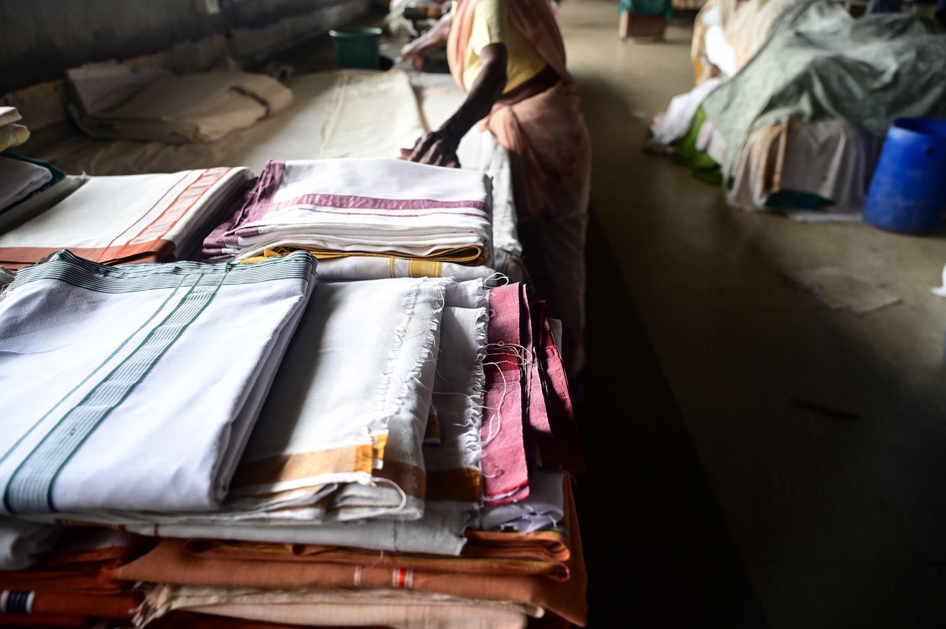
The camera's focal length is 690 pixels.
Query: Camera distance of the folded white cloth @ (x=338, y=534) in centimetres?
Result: 75.5 centimetres
